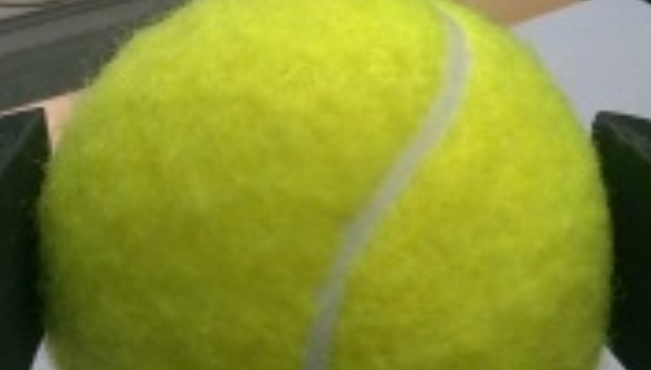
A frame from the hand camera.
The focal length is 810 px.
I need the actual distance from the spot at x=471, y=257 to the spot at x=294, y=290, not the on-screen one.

1.8 cm

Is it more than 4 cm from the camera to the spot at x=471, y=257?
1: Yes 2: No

1

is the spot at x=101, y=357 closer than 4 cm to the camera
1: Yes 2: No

2

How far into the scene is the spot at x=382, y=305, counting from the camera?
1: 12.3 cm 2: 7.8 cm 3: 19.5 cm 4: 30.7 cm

2

